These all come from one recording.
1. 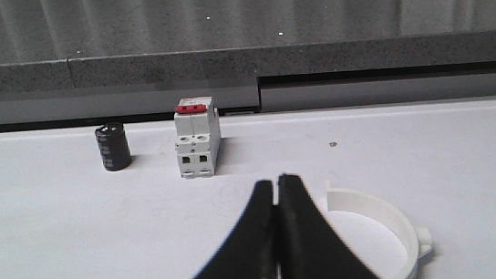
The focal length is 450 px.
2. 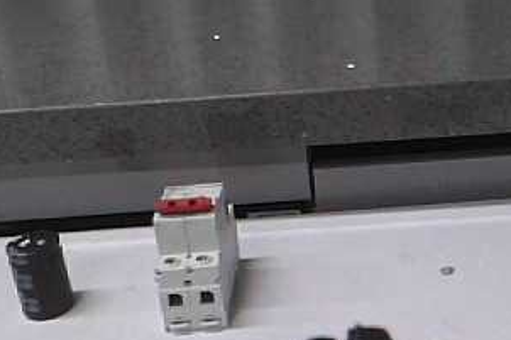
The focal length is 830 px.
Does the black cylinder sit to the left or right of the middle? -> left
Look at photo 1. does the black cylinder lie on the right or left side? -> left
